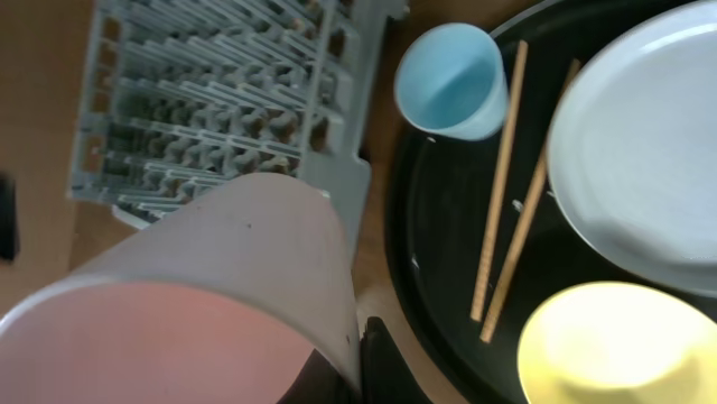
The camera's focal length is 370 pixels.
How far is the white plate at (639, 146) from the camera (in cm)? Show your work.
Real size ≈ 16.9 cm
Edges: (631, 29), (631, 272)
Size in the image = 272 - 29 = 243 px
Depth = focal length × real size / size in the image = 370 × 16.9 / 243 = 25.7 cm
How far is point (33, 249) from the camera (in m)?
0.742
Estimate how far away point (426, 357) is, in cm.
34.4
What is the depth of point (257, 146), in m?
0.466
